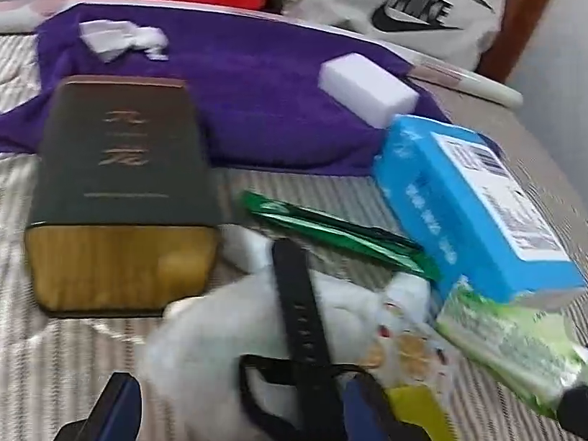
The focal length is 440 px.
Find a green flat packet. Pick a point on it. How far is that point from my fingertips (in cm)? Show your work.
Where the fingertips would meet: pixel (242, 383), depth ≈ 13.1 cm
Green flat packet: pixel (322, 224), depth ≈ 26.2 cm
Forward = object depth − fingertip depth = 26.2 − 13.1 = 13.1 cm
Right of the fingertips ≈ 4.8 cm
Down from the fingertips ≈ -6.1 cm
Straight-line distance = √(forward² + right² + down²) = √(13.1² + 4.8² + (-6.1)²) = 15.2 cm
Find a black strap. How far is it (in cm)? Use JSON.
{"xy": [308, 346], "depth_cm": 18.1}
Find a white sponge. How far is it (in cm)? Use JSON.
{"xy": [369, 91], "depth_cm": 35.6}
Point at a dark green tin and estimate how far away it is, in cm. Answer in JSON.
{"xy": [121, 188], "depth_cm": 16.8}
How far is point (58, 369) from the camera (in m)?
0.180
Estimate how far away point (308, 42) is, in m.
0.425
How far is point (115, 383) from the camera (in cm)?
10.8
